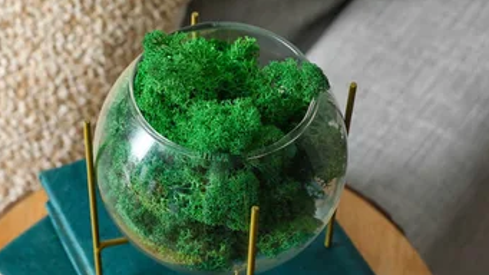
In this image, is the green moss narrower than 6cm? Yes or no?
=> No.
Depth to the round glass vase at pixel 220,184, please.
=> Approximately 75.6cm.
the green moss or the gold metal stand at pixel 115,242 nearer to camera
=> The green moss is nearer.
